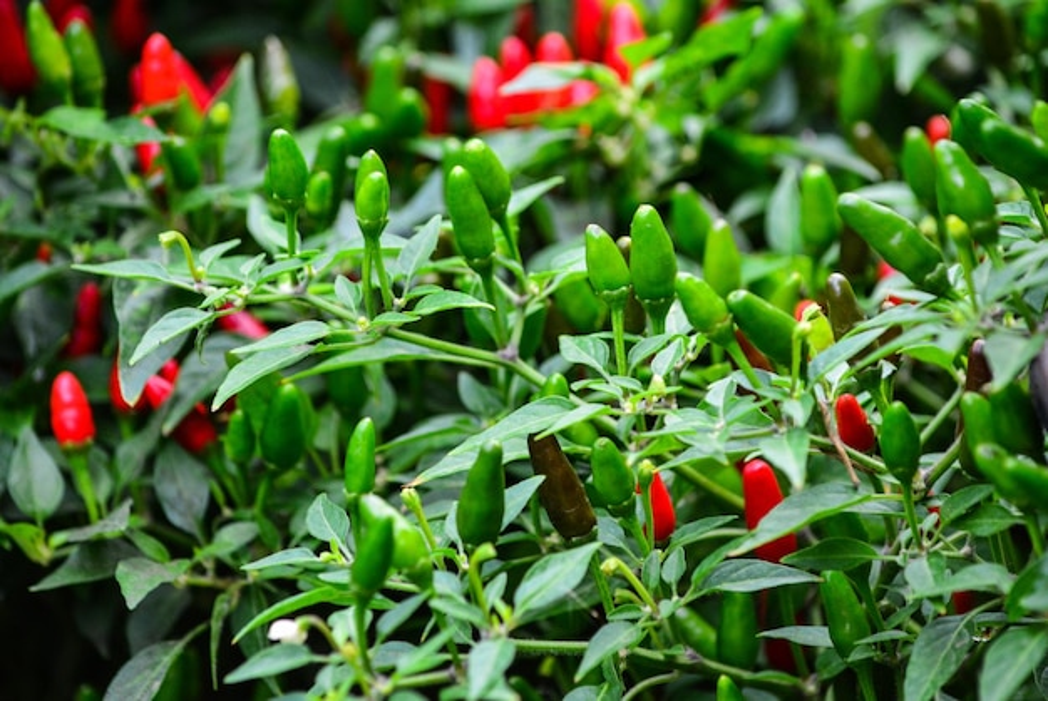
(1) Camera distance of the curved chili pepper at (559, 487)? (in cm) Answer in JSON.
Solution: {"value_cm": 45.4}
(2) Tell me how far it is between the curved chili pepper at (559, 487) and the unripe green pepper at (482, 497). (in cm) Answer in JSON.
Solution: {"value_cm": 3.3}
